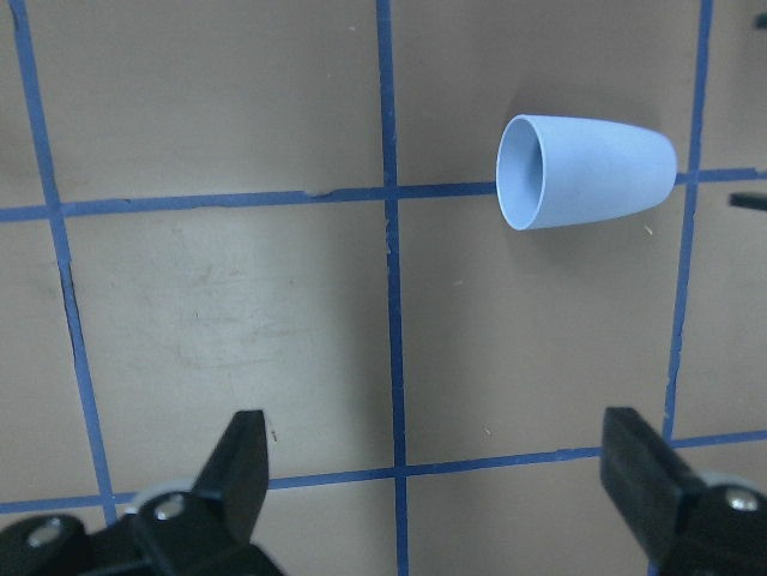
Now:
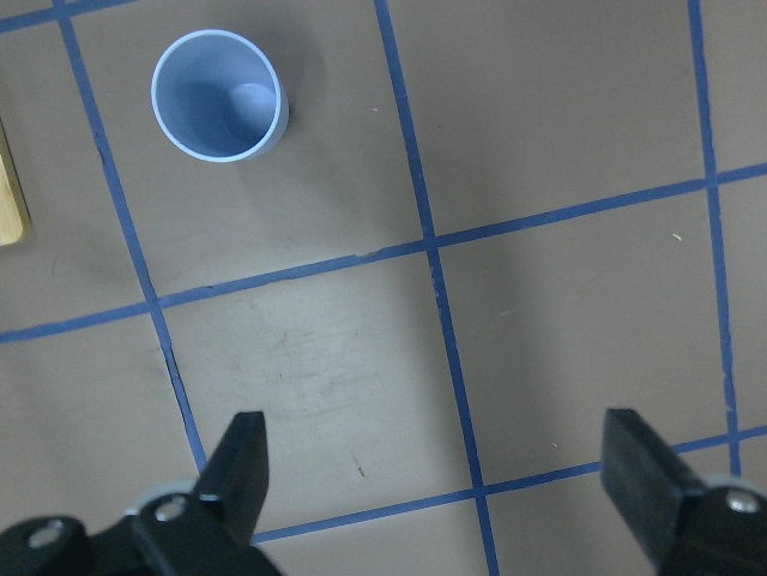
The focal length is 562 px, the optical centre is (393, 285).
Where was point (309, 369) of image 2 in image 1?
[232, 313]
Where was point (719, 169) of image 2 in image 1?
[702, 166]
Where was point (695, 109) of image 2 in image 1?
[690, 97]
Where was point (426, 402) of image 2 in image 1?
[357, 368]
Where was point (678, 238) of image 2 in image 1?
[649, 231]
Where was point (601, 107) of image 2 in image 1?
[596, 75]
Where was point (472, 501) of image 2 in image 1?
[392, 480]
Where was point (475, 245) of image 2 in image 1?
[438, 203]
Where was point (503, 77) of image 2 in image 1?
[500, 20]
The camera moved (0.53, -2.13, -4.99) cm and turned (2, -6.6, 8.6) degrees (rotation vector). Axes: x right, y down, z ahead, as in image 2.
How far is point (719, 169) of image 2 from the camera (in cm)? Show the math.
Same point in image 1: (702, 166)
Lens distortion: small
With the camera's turn undone = (702, 166) rotated by (-2, 6.6, -8.6) degrees = (767, 126)
Shift in x = 767 - 719 = 48 px
Pixels from centre = 767 - 393 = 374 px
Depth = (focal length * move right - pixels from centre * move ahead) / shift = (562 * 0.53 - 374 * (-4.99)) / 48 = (297.86 - (-1866.26)) / 48 = 2164.12 / 48 = 45.1 cm
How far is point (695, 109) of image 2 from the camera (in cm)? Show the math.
Same point in image 1: (690, 97)
Lens distortion: small
With the camera's turn undone = (690, 97) rotated by (-2, 6.6, -8.6) degrees = (741, 57)
Shift in y = 57 - 109 = -52 px
Pixels from centre = 57 - 285 = -228 px
Depth = (focal length * move down - pixels from centre * move ahead) / shift = (562 * (-2.13) - (-228) * (-4.99)) / (-52) = (-1197.06 - 1137.72) / (-52) = -2334.78 / (-52) = 44.9 cm
